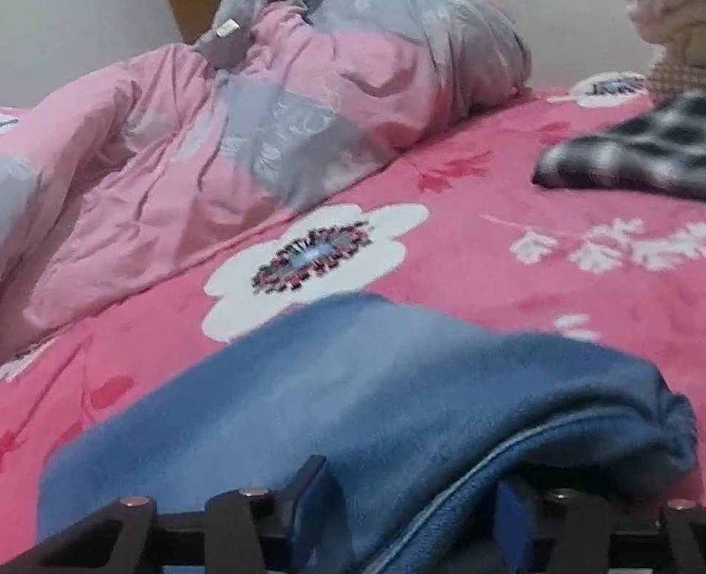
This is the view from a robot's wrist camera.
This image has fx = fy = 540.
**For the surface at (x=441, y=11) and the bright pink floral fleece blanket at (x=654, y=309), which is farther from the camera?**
The surface at (x=441, y=11) is farther.

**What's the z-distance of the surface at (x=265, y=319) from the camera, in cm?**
Estimated at 43.9 centimetres.

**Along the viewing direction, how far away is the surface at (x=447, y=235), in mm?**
Around 446 millimetres.

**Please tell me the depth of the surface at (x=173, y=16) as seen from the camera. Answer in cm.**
Approximately 223.5 centimetres.

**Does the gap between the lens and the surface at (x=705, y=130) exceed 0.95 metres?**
No

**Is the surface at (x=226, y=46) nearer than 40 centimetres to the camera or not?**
No

